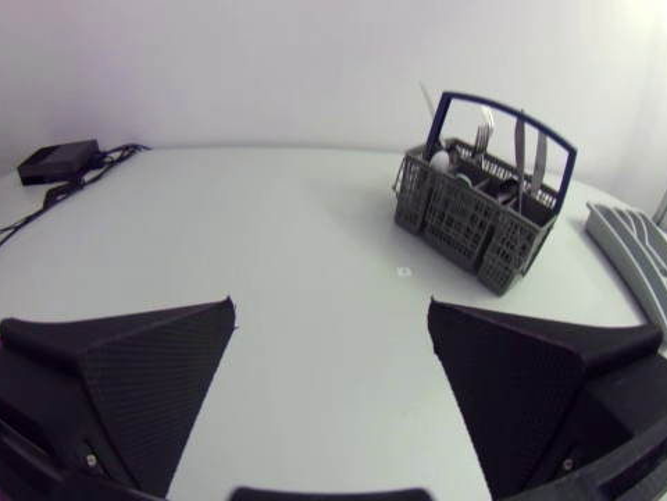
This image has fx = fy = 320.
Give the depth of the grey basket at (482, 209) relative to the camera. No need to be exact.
roughly 36 centimetres
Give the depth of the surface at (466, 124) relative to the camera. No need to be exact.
roughly 66 centimetres
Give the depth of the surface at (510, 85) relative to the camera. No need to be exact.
roughly 59 centimetres
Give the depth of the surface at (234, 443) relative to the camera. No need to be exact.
roughly 23 centimetres
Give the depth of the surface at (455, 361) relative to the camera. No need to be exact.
roughly 9 centimetres
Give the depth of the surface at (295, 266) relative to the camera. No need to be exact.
roughly 41 centimetres
